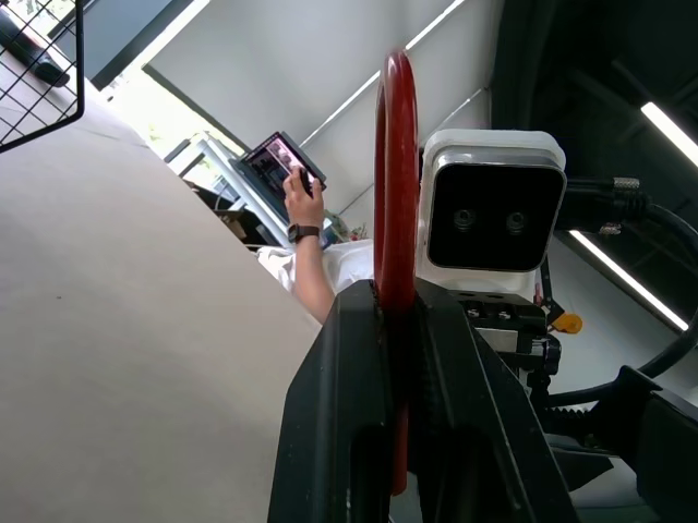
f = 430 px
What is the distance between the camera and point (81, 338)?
About 23.2 centimeters.
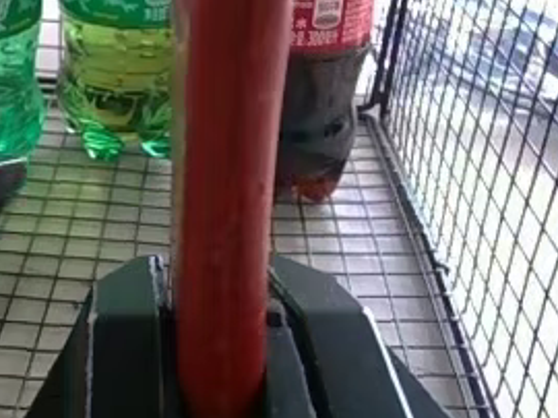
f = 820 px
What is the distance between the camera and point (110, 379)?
About 6.5 centimeters.
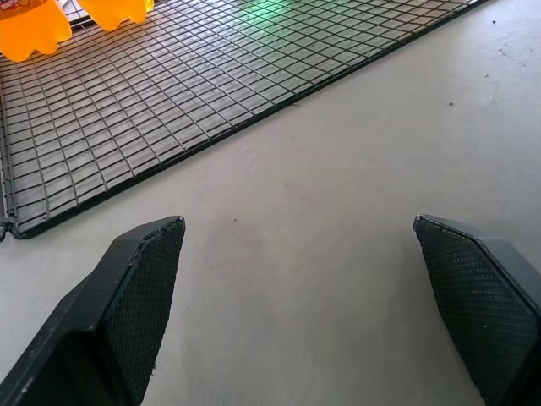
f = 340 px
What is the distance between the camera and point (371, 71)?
About 17.8 centimeters.
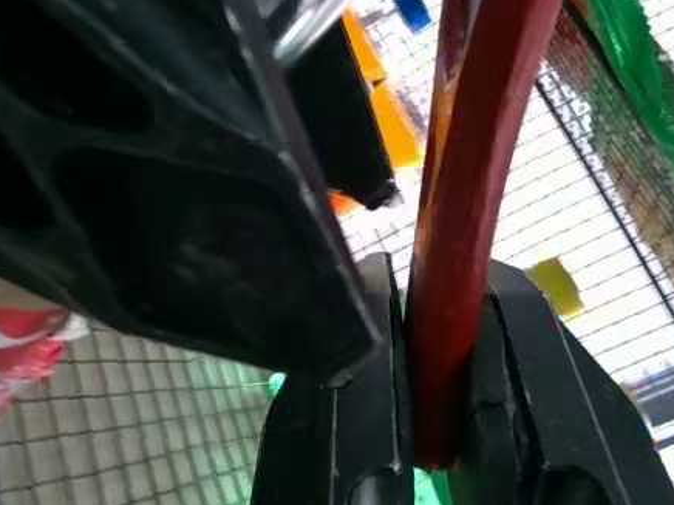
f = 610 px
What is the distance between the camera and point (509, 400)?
About 6.5 centimeters.
